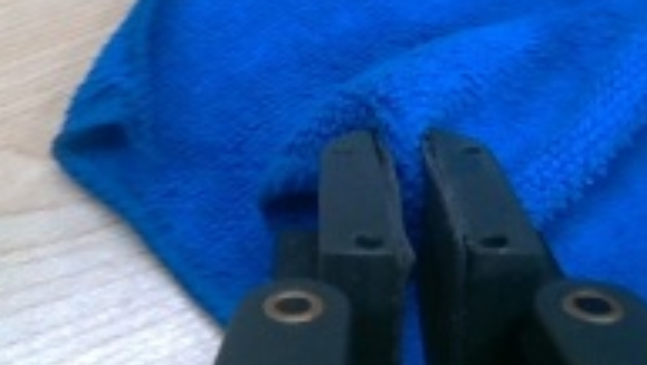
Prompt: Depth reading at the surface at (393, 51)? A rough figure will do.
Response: It's roughly 15 centimeters from the lens.

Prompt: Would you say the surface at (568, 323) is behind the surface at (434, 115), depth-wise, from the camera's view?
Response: nope

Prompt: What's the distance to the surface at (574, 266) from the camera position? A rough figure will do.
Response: Estimated at 14 centimeters.

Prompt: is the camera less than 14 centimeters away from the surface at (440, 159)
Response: yep

